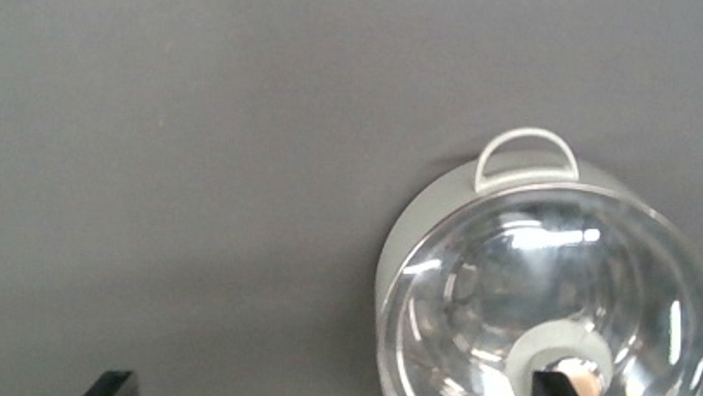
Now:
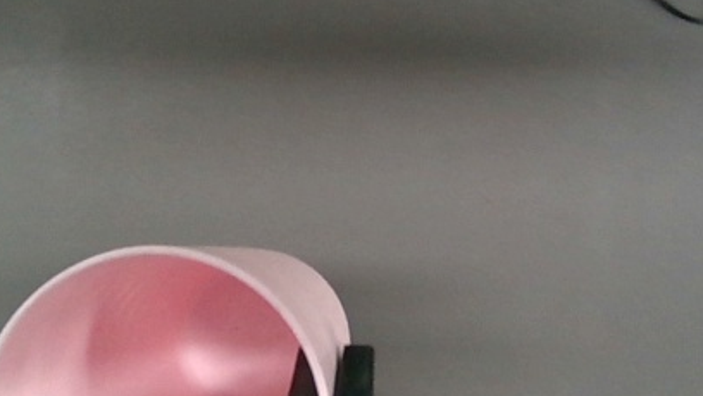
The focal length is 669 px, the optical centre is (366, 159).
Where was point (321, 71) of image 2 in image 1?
out of view
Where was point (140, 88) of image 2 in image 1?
out of view
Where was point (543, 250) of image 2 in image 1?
out of view
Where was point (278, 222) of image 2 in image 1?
out of view
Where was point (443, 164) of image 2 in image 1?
out of view
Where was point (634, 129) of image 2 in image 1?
out of view
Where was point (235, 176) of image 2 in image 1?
out of view
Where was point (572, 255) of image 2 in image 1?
out of view
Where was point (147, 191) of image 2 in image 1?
out of view
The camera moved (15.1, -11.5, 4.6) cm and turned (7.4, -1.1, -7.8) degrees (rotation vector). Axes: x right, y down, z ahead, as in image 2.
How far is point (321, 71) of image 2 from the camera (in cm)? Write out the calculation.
Match in image 1: out of view, so can't triangulate
Depth ≈ 51.4 cm
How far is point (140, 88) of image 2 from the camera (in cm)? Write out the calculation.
Match in image 1: out of view, so can't triangulate
Depth ≈ 52.3 cm
